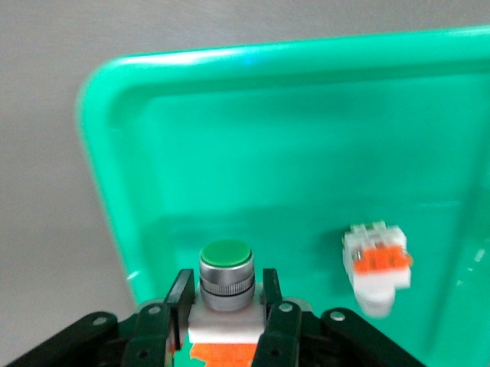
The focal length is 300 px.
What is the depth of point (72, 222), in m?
0.22
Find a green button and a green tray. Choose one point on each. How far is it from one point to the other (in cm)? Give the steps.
Green button: pixel (227, 252), depth: about 14.5 cm
Green tray: pixel (272, 145), depth: about 18.7 cm
Difference in the image plane: about 6.4 cm
Depth difference = 18.7 - 14.5 = 4.2 cm
Total distance = sqrt(difference in the image plane^2 + depth difference^2) = sqrt(6.4^2 + 4.2^2) = 7.7 cm
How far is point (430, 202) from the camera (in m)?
0.20
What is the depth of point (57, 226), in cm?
22.0
